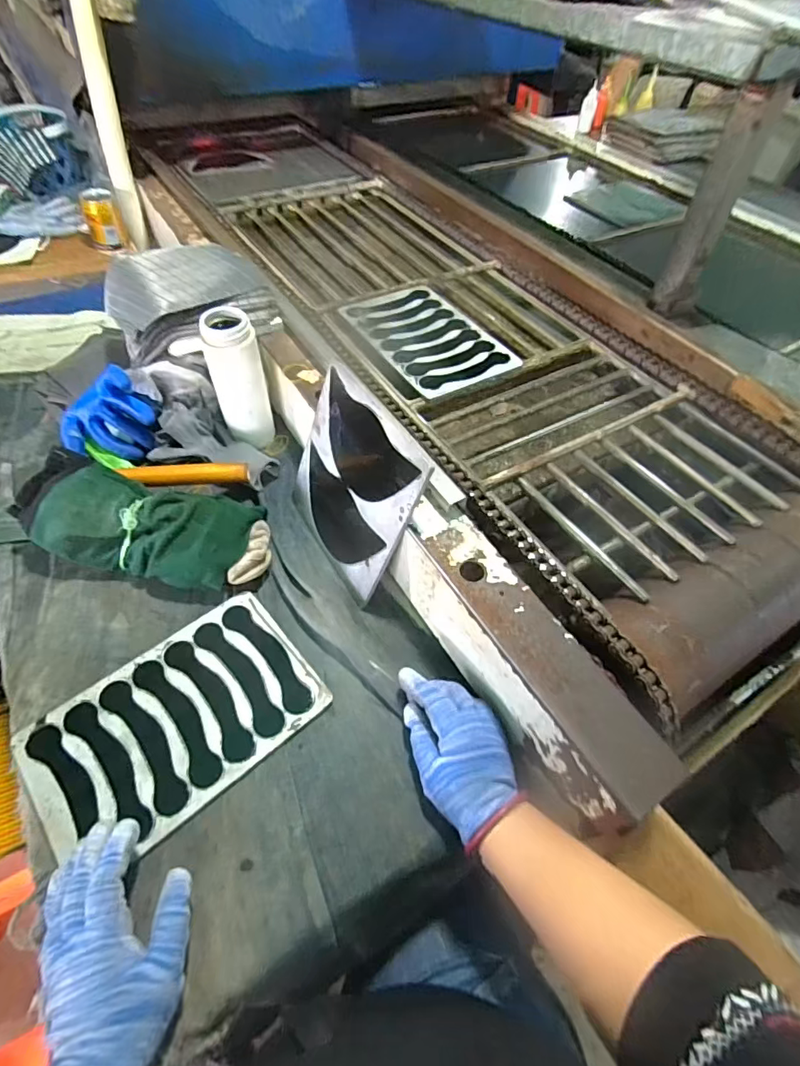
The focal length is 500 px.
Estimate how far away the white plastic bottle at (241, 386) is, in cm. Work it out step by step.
Edge pixels: (220, 305), (256, 448)
Actual size ≈ 19.1 cm
Size in the image = √((256 - 220)² + (448 - 305)²) = 147 px
Distance from the camera = focal length · actual size / size in the image = 500 · 19.1 / 147 = 65.0 cm
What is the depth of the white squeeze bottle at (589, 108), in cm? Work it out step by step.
Edge pixels: (595, 81), (581, 134)
Actual size ≈ 14.4 cm
Size in the image = √((595 - 581)² + (134 - 81)²) = 55 px
Distance from the camera = focal length · actual size / size in the image = 500 · 14.4 / 55 = 130.9 cm
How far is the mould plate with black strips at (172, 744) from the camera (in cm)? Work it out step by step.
Edge pixels: (38, 819), (299, 650)
Actual size ≈ 29.9 cm
Size in the image = √((299 - 38)² + (819 - 650)²) = 311 px
Distance from the camera = focal length · actual size / size in the image = 500 · 29.9 / 311 = 48.1 cm
